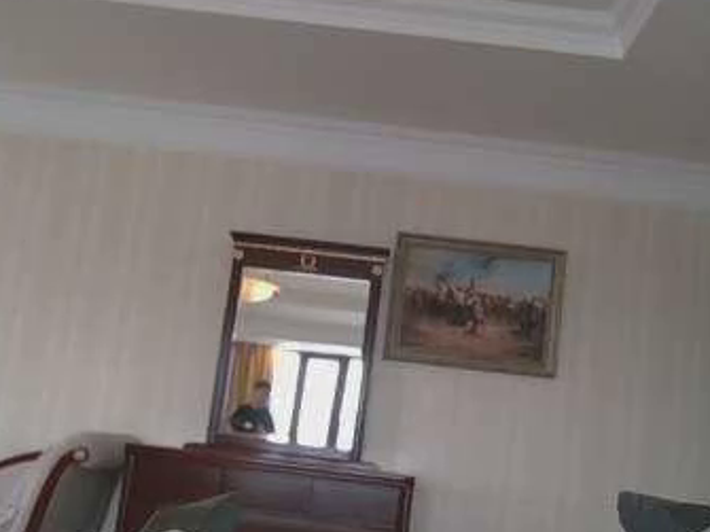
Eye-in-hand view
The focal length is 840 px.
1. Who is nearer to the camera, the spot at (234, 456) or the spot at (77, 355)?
Going with the spot at (234, 456).
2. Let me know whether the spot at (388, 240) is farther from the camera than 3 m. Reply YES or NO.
YES.
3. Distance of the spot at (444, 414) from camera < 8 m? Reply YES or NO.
YES.
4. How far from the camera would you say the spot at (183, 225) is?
About 4.06 m from the camera.
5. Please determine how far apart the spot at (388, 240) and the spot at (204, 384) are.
Estimated: 1.10 m.
